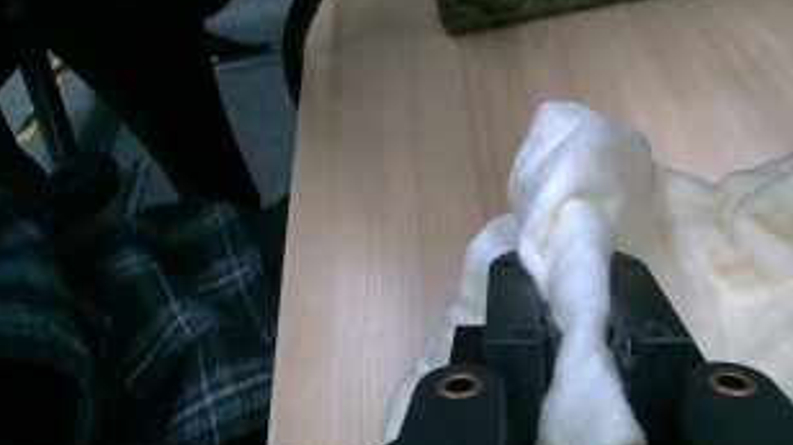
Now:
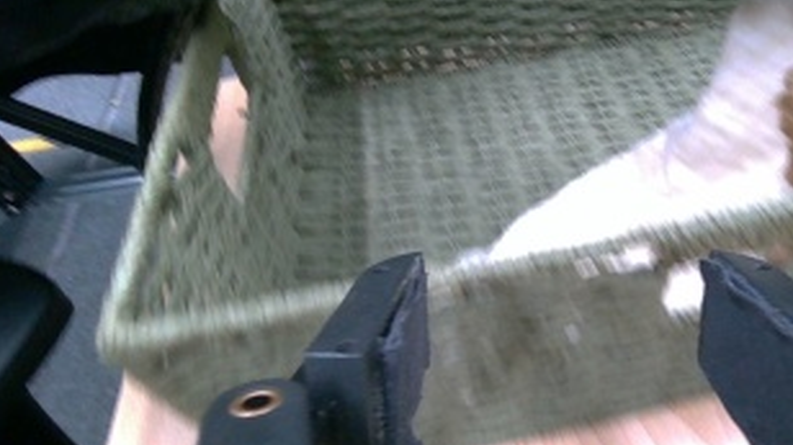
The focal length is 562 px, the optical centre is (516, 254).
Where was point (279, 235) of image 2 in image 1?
out of view
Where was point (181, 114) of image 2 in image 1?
out of view
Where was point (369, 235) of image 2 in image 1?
out of view
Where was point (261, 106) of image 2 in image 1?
out of view
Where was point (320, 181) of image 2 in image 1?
out of view
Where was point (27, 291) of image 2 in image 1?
out of view
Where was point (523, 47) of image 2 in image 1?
out of view
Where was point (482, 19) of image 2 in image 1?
out of view
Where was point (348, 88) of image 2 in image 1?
out of view
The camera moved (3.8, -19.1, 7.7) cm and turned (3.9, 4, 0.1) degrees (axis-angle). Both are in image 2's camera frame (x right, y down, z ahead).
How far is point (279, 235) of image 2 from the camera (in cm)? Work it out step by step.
In image 1: out of view, so can't triangulate
Depth ≈ 26.5 cm
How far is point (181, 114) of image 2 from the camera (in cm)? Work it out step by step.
In image 1: out of view, so can't triangulate
Depth ≈ 19.0 cm
